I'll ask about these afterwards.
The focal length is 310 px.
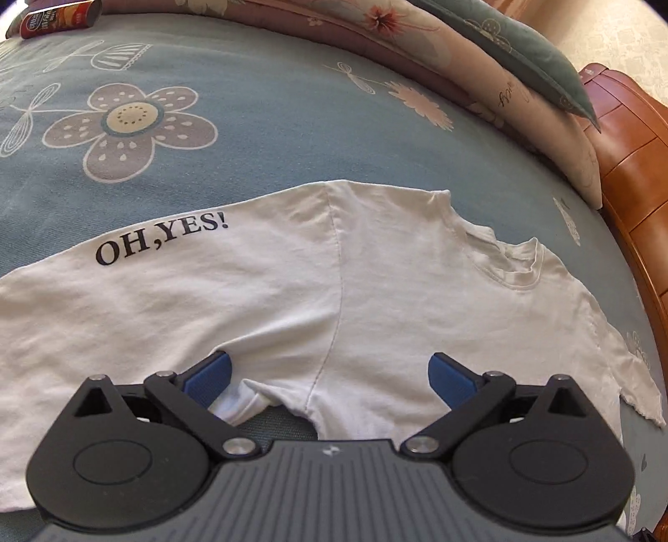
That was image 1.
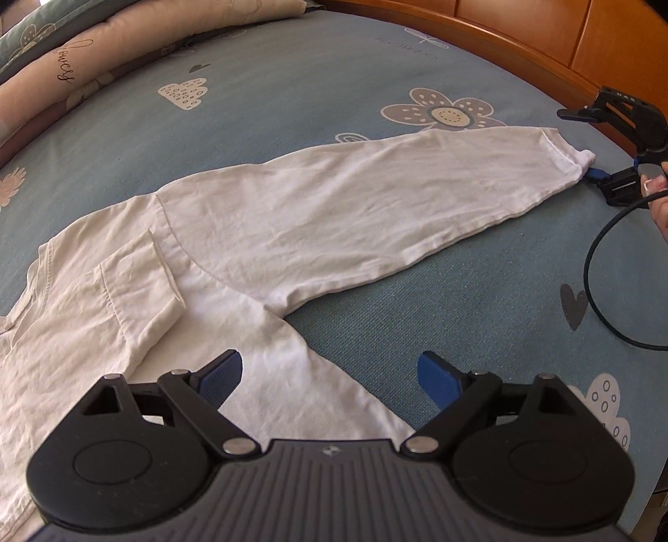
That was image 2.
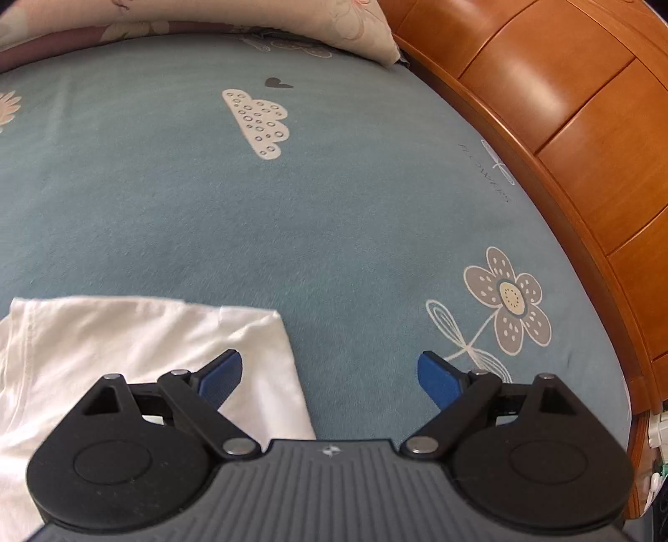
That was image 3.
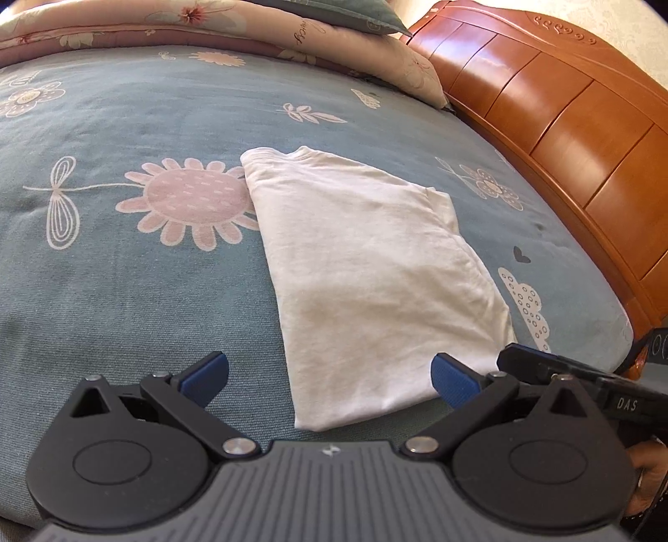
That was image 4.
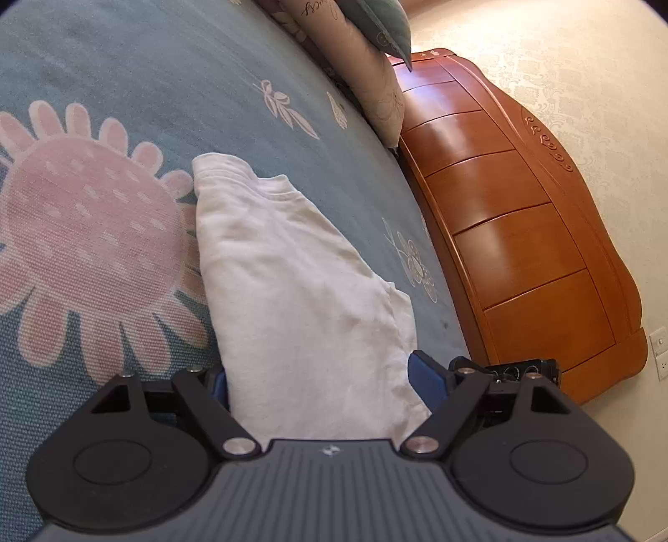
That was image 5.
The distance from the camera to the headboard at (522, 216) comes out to 847 mm.
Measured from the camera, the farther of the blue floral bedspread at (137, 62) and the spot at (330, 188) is the spot at (330, 188).
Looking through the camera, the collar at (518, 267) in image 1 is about 313 mm away.
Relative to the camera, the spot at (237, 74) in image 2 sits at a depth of 374 mm.
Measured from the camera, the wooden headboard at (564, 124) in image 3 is 434 mm away.
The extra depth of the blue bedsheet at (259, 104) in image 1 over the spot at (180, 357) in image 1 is 151 mm.
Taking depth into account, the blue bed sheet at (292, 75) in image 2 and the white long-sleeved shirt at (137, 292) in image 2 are 351 mm apart.
